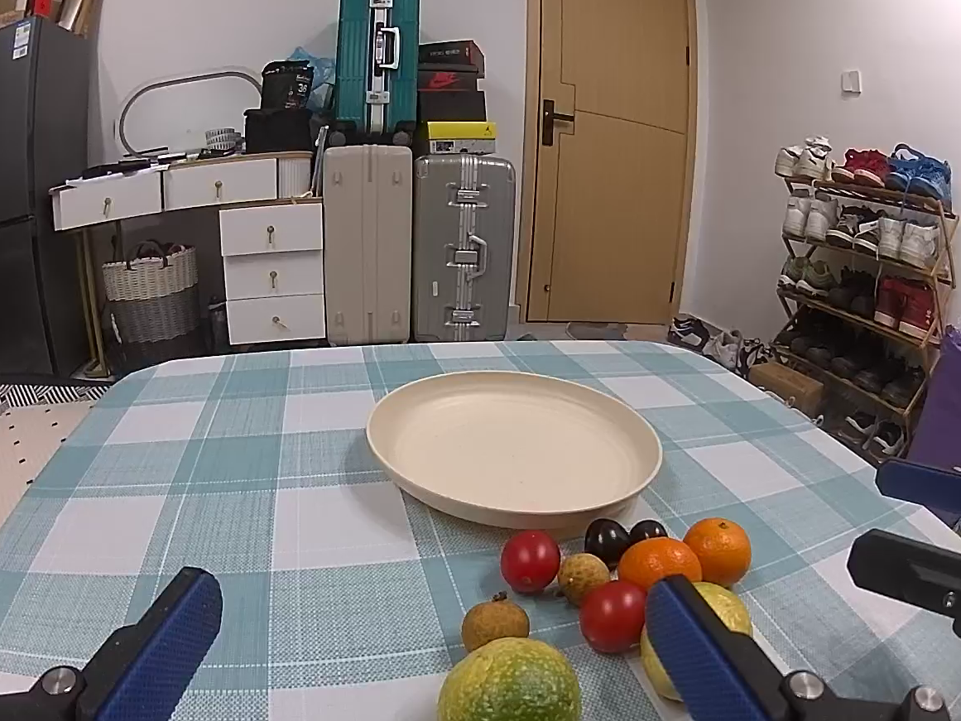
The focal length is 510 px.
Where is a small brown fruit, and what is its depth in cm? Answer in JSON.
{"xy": [494, 618], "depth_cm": 19.9}
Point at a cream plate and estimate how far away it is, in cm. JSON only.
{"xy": [485, 447], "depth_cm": 37.8}
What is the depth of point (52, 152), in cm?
125.1
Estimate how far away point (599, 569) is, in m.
0.230
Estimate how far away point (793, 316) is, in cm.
165.4
